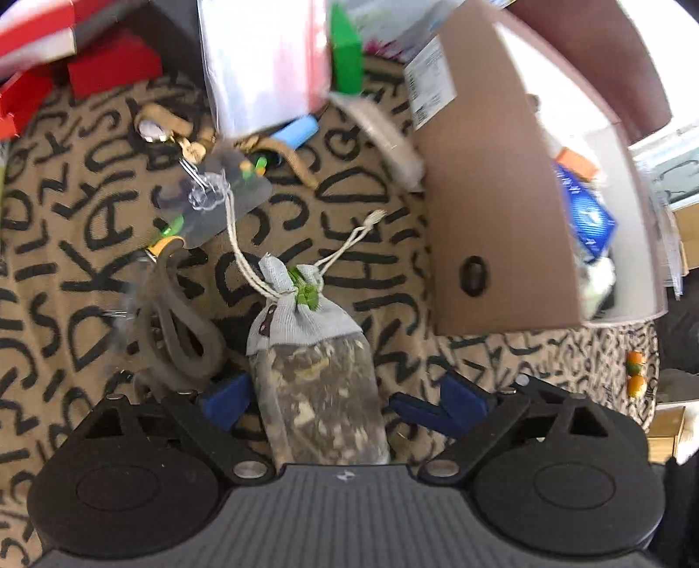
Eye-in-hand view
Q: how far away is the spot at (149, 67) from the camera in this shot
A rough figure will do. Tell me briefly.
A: Looks like 15 centimetres.
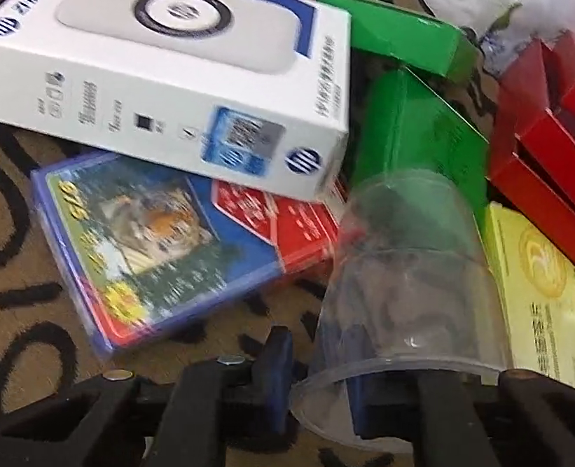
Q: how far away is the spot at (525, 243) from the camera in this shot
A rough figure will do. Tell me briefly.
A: Looks like 21 centimetres.
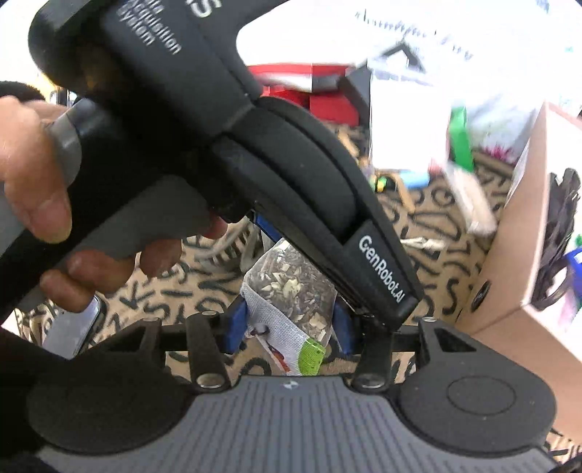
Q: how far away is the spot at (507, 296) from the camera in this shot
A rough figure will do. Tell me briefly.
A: Looks like 10 centimetres.
